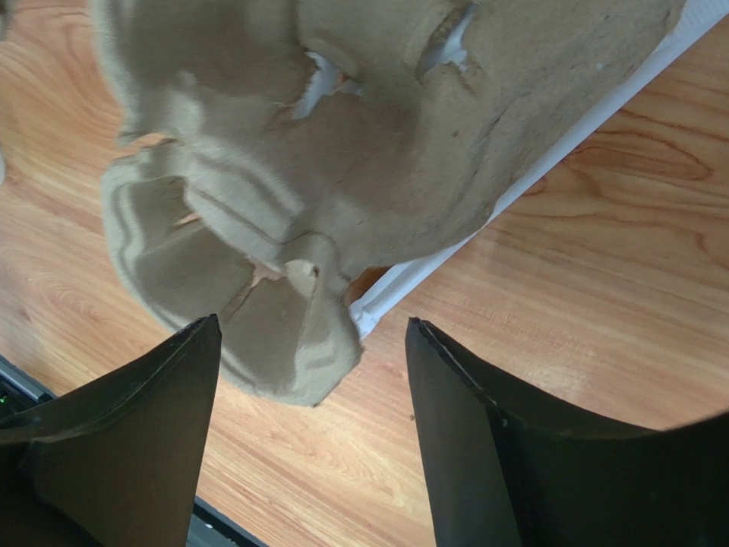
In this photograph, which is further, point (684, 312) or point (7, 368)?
point (7, 368)

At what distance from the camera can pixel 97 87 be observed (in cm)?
21.8

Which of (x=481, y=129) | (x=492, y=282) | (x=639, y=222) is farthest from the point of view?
(x=492, y=282)

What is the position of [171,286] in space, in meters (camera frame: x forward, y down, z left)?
(0.198, 0.005, 0.081)

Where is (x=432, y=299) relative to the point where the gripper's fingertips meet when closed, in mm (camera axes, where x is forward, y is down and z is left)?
(41, -7, -42)

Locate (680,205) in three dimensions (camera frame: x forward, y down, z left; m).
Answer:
(0.136, -0.018, -0.082)

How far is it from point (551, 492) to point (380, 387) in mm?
175

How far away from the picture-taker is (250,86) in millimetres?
120

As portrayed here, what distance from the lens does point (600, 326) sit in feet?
0.539

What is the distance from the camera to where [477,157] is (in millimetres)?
112

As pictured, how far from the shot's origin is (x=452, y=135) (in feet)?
0.380

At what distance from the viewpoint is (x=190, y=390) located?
0.358 feet

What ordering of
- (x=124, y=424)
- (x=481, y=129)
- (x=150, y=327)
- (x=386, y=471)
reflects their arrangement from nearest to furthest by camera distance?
(x=124, y=424), (x=481, y=129), (x=386, y=471), (x=150, y=327)

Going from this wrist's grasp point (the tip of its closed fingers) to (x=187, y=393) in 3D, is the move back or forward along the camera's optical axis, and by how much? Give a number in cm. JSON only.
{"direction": "back", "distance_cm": 4.2}

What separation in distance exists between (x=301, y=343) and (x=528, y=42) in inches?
4.22

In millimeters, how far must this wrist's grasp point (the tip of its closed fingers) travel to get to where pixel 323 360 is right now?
19

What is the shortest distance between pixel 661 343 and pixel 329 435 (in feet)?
0.562

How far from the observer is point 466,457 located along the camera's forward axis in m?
0.089

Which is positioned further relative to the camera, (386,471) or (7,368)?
(7,368)

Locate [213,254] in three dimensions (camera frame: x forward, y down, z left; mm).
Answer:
(200, -8, 64)

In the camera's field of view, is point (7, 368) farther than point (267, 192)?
Yes

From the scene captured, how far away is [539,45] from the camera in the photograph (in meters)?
0.110

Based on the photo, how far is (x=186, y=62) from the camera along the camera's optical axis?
0.114 metres

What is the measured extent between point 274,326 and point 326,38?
0.112 metres

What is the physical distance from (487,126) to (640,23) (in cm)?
3.3

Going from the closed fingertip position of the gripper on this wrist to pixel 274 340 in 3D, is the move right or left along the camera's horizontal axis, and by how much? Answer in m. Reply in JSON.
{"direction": "left", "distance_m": 0.020}

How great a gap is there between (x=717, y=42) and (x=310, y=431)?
0.789ft
